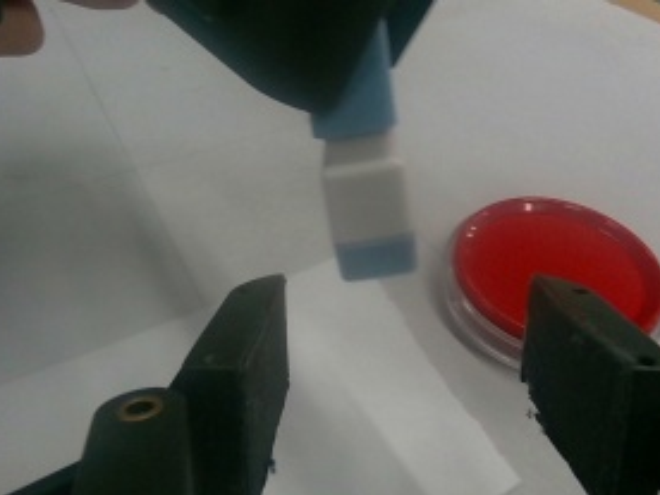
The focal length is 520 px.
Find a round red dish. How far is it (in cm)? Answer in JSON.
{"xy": [532, 235], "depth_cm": 20.0}
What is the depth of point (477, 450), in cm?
15.4
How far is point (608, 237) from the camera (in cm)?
20.0
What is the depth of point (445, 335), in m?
0.18
